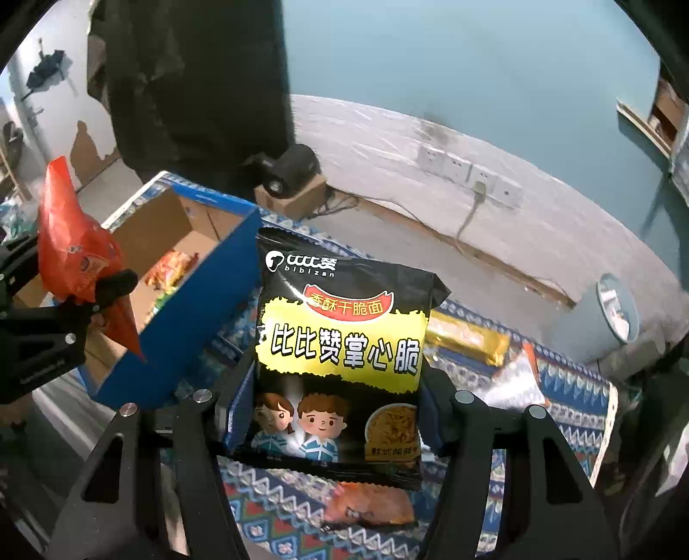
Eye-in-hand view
Question: Which sits further from the lens, point (227, 147) or the blue wall at pixel (181, 328)?
1) the blue wall at pixel (181, 328)
2) point (227, 147)
Answer: 2

Question: Does the camera see the black bag at pixel (340, 358) at a greater distance than point (180, 347)?
1) No
2) Yes
Answer: 1

Question: i need the depth for point (350, 228)
1) 3.9 inches
2) 17.8 inches
3) 38.0 inches
4) 8.4 inches
Answer: 3

Question: I'd like the distance from the camera to point (387, 327).
1) 3.6 inches
2) 1.8 inches
3) 7.0 inches
4) 0.9 inches
Answer: 1

